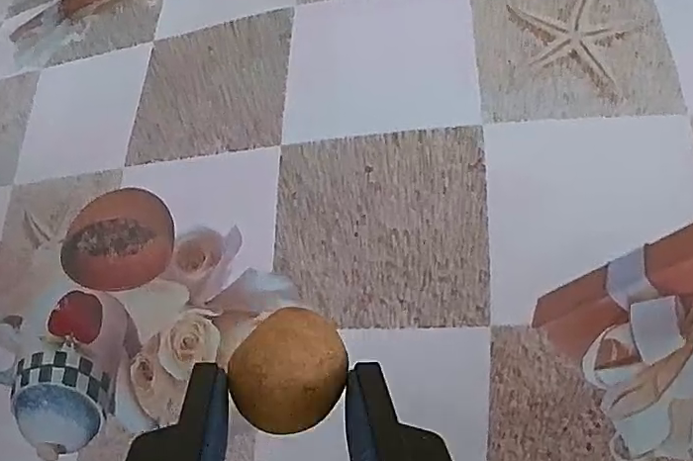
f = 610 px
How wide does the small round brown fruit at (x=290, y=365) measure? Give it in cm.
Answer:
The real width of the small round brown fruit at (x=290, y=365) is roughly 3 cm.
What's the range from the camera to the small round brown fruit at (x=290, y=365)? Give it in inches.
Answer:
The small round brown fruit at (x=290, y=365) appears at a camera distance of 5 in.
